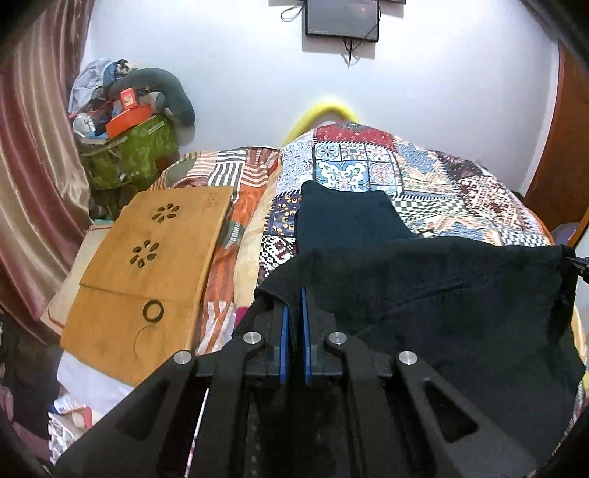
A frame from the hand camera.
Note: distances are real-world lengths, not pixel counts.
Kindly provide the distance between the point at (304, 248) and the point at (409, 388).
=> roughly 32.3 centimeters
Does the gap between the lens and the point at (409, 388) exceed 4 centimeters? (yes/no)
=> yes
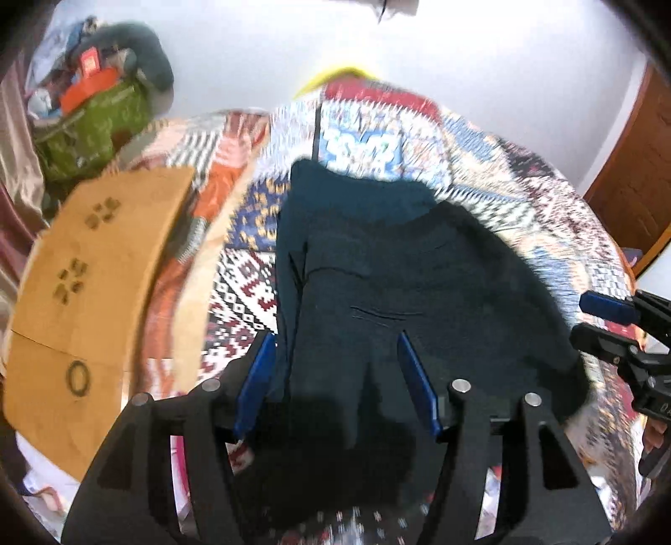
Kindly provide the distance between the point at (242, 259) and the point at (294, 246).
=> roughly 6.2 centimeters
Does the gap between the lens and the point at (500, 147) exceed 30 centimeters? (yes/no)
=> yes
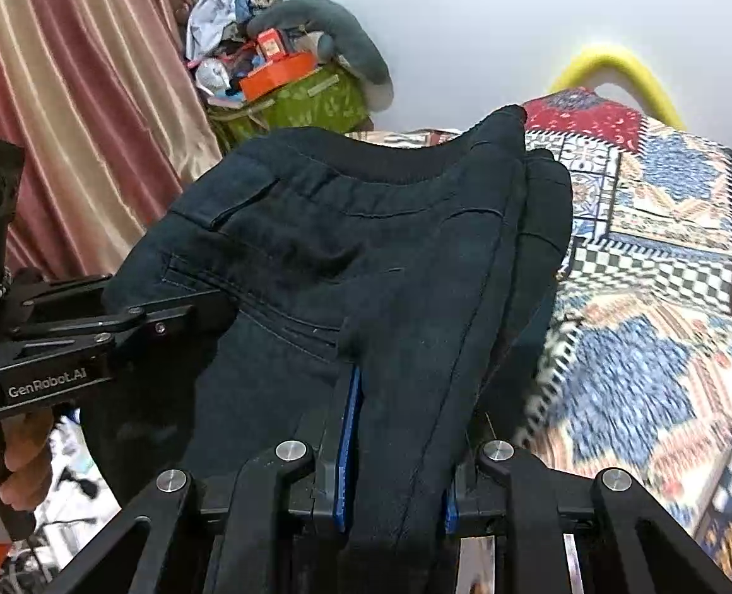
Kindly provide the distance between the point at (91, 57) and the point at (674, 378).
=> roughly 185.5 centimeters
Does the gap between the lens and the point at (247, 90) exceed 53 centimeters? (yes/no)
=> yes
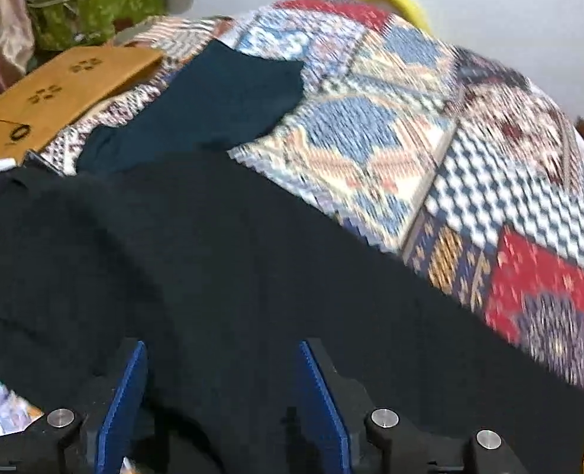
Kindly provide the distance between the point at (411, 356) and the point at (245, 194).
=> roughly 15.6 centimeters
Does the gap between the lens and the point at (444, 162) exceed 20 centimeters? (yes/no)
=> yes
